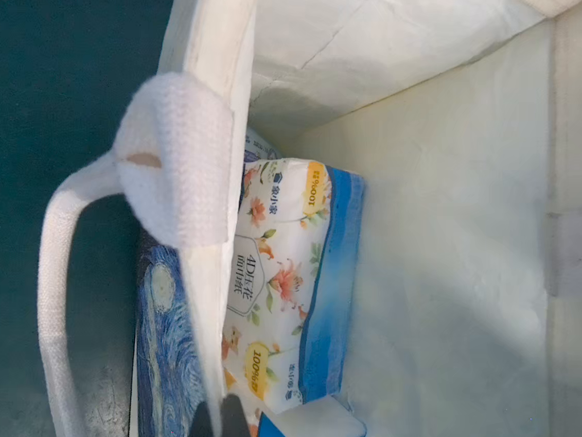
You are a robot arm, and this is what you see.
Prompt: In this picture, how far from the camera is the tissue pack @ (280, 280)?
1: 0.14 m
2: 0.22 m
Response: 2

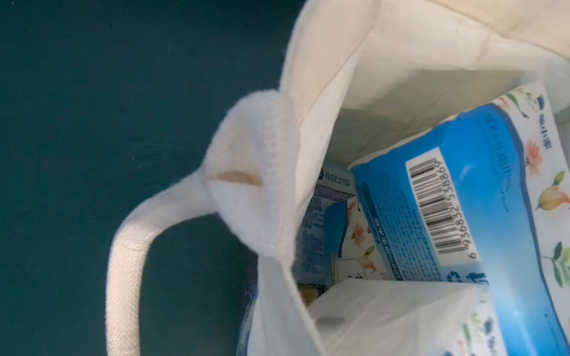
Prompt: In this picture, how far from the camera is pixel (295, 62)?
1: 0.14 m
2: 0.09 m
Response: 2

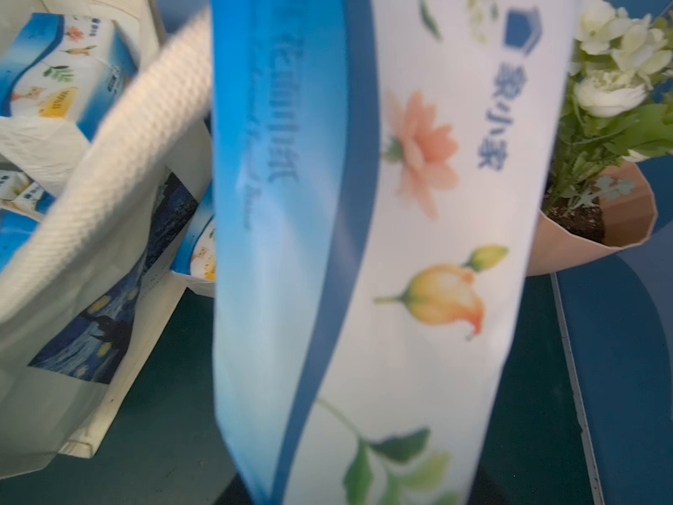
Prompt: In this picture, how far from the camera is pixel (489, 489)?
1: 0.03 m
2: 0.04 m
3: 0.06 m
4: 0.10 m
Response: 3

